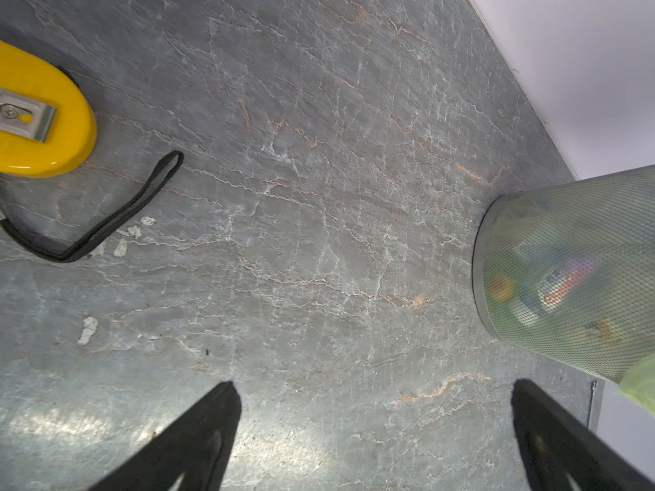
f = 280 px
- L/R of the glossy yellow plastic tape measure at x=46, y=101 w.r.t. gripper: left
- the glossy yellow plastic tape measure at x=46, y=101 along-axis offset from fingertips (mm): 93
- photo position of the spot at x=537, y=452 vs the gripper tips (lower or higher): lower
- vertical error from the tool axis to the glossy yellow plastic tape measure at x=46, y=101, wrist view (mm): up 85
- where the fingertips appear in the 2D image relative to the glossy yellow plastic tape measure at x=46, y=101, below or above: below
